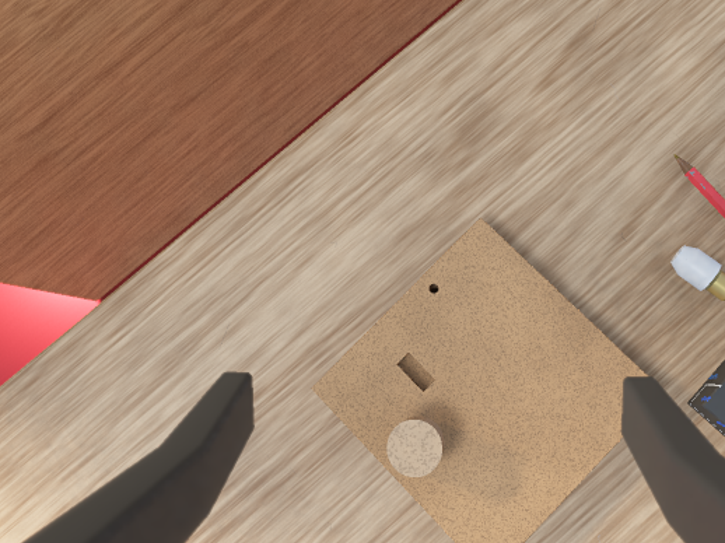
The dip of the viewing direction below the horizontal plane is 80 degrees.
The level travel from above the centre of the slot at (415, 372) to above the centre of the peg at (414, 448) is 3.7 centimeters.
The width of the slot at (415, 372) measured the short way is 0.9 centimeters.
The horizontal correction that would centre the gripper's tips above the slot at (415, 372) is 2.3 centimeters.
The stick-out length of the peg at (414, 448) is 3.3 centimeters.
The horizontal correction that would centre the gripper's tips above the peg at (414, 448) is 3.7 centimeters.
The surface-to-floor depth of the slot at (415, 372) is 1.1 centimeters.
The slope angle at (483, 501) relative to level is 0 degrees.
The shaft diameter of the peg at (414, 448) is 2.7 centimeters.
